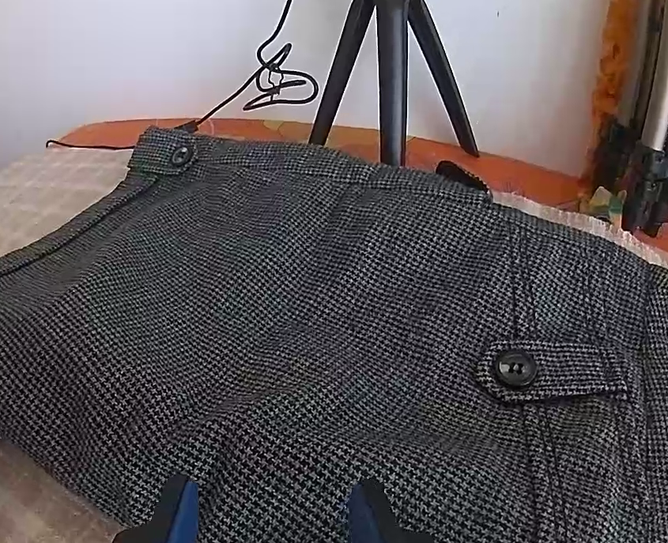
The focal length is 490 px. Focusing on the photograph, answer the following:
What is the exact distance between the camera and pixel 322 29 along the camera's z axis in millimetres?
407

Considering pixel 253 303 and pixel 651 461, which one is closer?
pixel 651 461

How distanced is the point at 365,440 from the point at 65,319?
0.456ft

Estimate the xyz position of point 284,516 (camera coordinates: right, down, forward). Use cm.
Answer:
(-1.3, 7.1, 13.0)

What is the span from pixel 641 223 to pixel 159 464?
0.32m

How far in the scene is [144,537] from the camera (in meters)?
0.08

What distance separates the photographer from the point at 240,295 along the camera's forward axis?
222 millimetres

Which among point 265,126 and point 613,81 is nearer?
point 613,81

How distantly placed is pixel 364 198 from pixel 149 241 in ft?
0.39

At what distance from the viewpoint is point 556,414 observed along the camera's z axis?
0.17 m

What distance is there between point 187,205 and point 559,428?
0.789ft

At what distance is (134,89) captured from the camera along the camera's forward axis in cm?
54.1

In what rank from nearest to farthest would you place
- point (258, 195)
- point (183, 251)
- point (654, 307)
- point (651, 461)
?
1. point (651, 461)
2. point (654, 307)
3. point (183, 251)
4. point (258, 195)

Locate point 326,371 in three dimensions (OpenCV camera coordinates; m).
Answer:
(-0.003, 0.040, 0.192)

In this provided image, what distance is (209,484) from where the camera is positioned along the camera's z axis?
0.14 meters

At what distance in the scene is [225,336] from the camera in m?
0.20

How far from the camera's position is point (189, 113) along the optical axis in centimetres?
53.3

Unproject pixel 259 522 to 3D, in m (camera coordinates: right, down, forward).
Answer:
(-0.021, 0.074, 0.130)

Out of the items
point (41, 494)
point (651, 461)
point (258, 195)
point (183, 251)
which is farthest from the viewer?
point (258, 195)

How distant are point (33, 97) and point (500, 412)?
766 millimetres

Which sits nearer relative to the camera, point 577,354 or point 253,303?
point 577,354

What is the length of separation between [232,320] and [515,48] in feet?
1.01

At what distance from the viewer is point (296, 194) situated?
0.28 m
